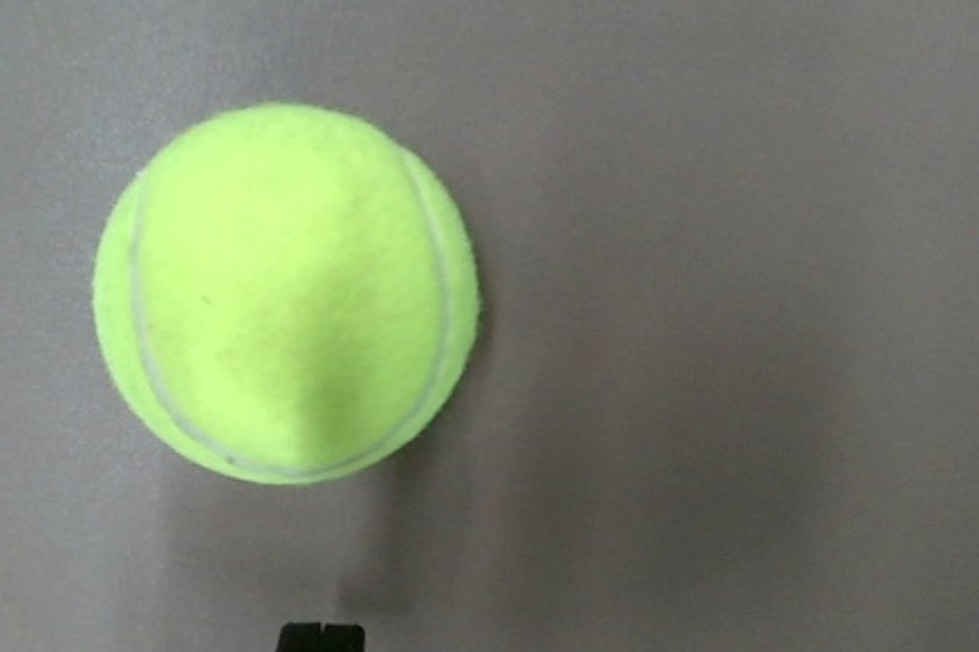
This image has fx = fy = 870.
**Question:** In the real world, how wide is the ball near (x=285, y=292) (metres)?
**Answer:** around 0.065 m

